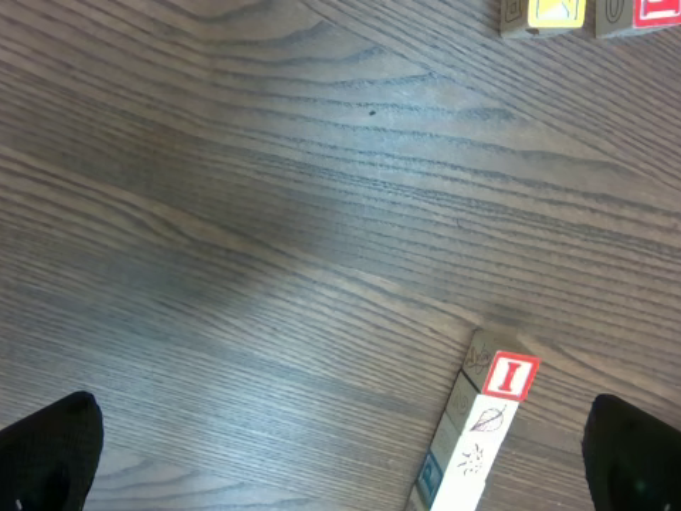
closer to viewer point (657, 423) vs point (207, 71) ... point (657, 423)
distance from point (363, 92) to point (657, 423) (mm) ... 215
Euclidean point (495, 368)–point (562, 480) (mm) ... 145
